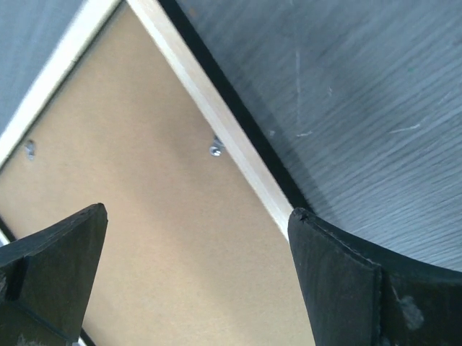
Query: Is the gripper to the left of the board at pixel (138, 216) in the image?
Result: no
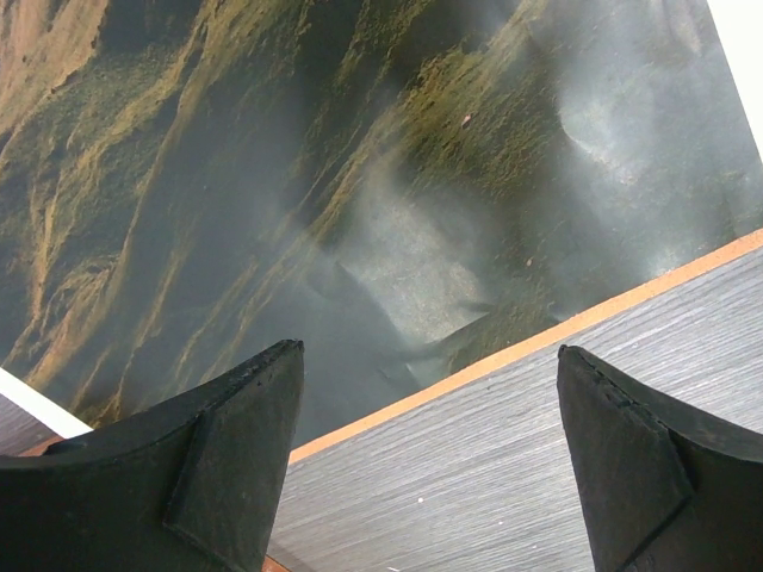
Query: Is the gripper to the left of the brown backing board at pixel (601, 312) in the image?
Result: yes
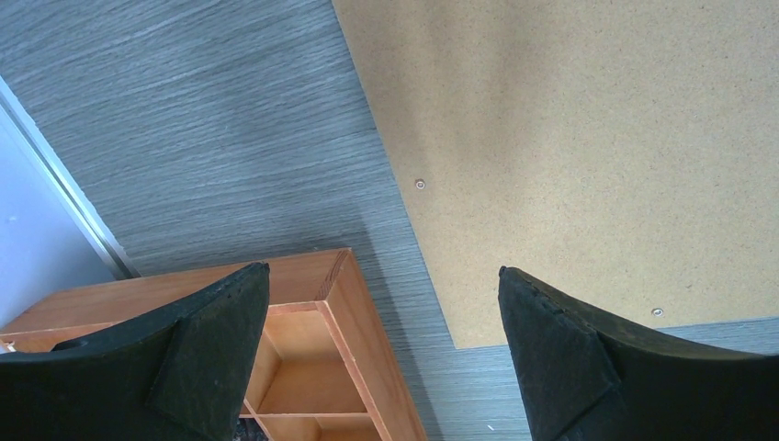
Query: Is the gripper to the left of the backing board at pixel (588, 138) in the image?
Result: yes
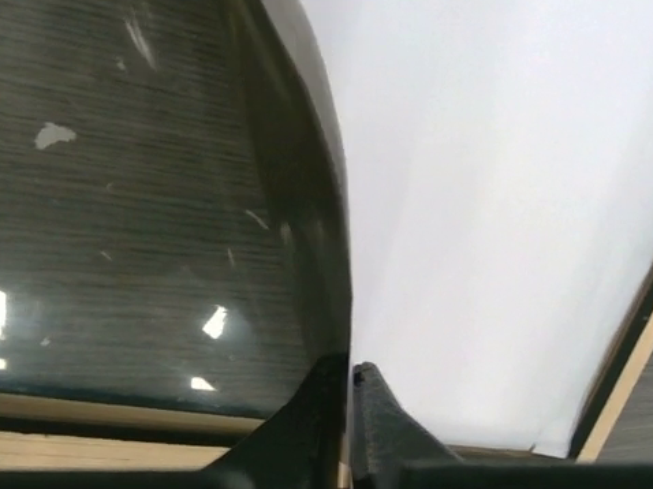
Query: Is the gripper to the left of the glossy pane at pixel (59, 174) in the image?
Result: no
